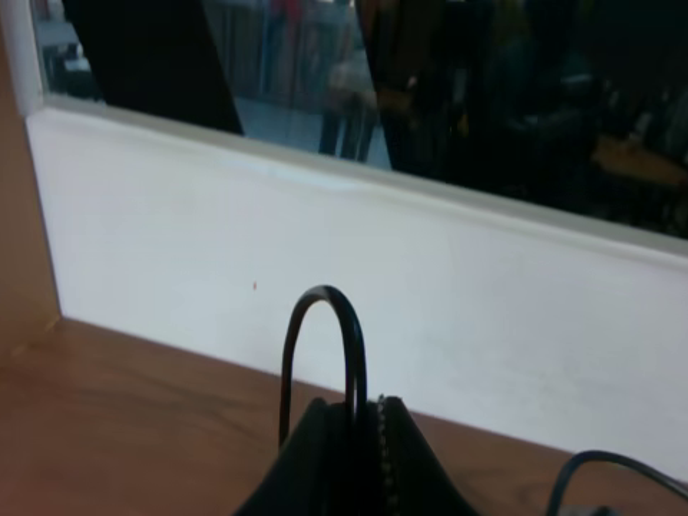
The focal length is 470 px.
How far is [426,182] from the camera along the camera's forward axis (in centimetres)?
63.7

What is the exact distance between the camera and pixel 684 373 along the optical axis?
2.114 feet

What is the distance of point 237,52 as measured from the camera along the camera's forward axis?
2.224 ft

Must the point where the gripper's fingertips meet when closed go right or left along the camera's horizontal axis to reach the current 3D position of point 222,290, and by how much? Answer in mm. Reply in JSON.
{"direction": "left", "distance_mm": 192}

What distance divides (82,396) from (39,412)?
0.055 m

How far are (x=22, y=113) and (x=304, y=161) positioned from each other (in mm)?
407

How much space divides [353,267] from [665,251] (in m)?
0.410

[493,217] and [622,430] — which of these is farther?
[622,430]

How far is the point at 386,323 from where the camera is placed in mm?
705

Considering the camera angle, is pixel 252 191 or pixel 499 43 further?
pixel 499 43

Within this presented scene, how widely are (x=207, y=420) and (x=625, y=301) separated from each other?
619mm

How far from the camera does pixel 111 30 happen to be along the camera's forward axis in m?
0.647

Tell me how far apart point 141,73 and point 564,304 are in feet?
2.218

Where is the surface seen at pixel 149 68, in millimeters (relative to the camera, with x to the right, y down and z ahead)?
(-273, -267, 660)

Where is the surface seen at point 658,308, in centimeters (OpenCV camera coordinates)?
(42.3, 6.8, 60.9)

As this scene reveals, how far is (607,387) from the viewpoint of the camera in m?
0.680

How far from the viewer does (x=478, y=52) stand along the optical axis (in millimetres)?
813

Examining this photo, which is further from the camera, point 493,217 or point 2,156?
point 2,156

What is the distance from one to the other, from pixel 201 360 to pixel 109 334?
0.170 metres

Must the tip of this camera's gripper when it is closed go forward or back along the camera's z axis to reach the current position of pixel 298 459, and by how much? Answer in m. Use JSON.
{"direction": "back", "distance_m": 0.028}

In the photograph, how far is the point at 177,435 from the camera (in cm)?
67.1

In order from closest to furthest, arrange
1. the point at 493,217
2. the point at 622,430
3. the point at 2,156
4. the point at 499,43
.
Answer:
the point at 493,217 < the point at 2,156 < the point at 622,430 < the point at 499,43

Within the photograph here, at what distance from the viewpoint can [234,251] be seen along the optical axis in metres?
0.703

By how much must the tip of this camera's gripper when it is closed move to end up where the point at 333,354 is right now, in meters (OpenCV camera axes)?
(-0.018, 0.123, 0.660)

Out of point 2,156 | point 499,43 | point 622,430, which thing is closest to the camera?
point 2,156

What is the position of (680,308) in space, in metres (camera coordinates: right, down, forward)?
(0.449, 0.068, 0.603)

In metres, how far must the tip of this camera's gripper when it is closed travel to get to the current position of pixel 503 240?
0.557
